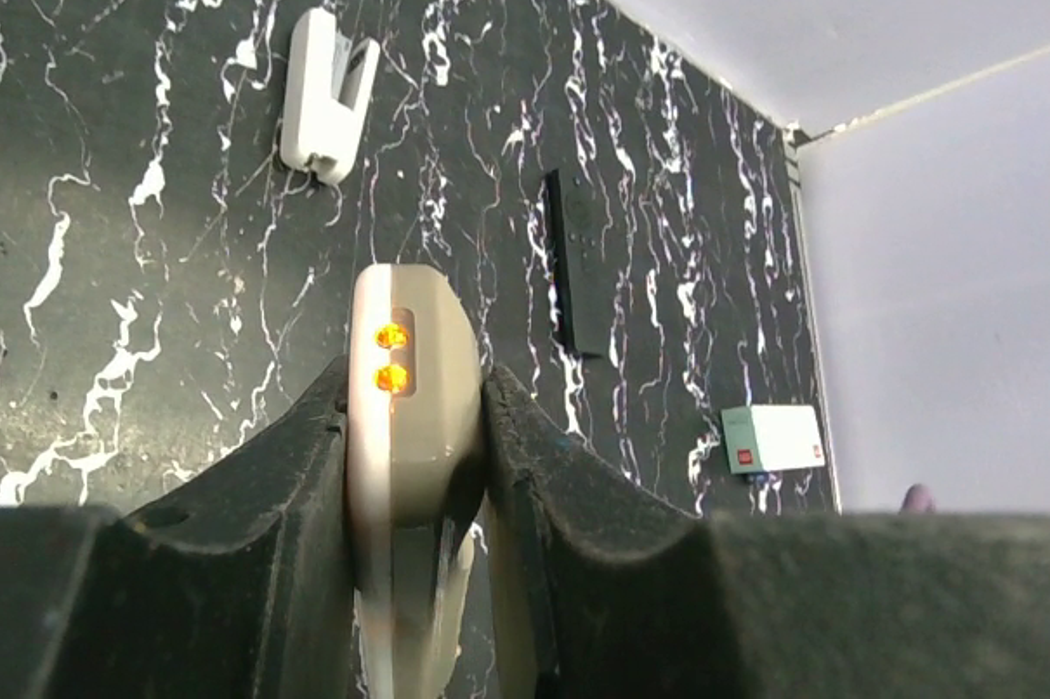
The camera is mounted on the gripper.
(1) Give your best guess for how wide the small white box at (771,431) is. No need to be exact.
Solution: 56 mm
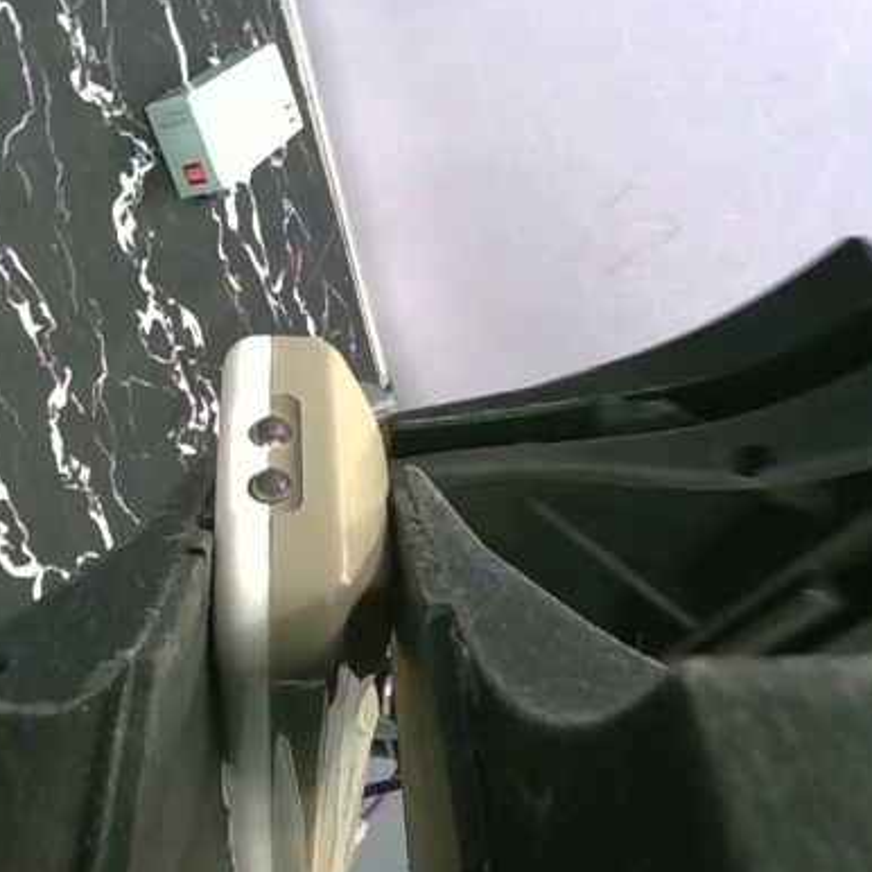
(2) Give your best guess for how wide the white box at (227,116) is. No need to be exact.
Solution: 60 mm
